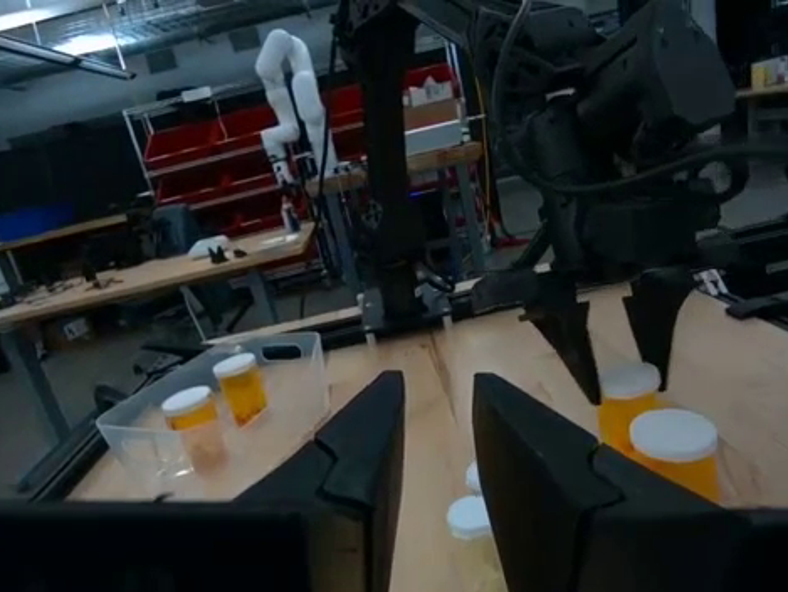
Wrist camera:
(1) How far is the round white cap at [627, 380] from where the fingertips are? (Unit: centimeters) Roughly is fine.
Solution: roughly 31 cm
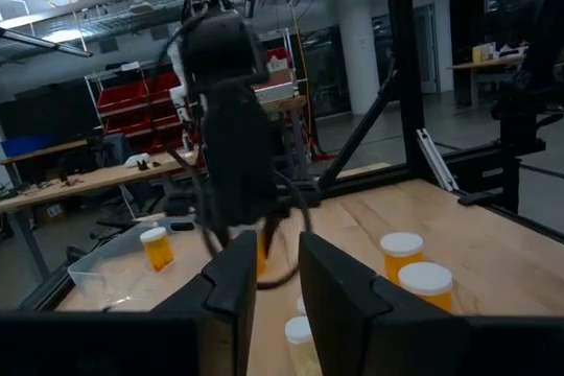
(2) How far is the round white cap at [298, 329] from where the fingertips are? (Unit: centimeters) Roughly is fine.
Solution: roughly 20 cm
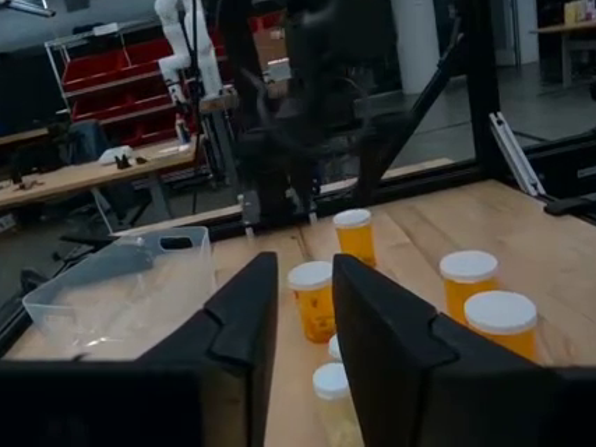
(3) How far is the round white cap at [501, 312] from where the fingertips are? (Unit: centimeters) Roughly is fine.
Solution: roughly 25 cm
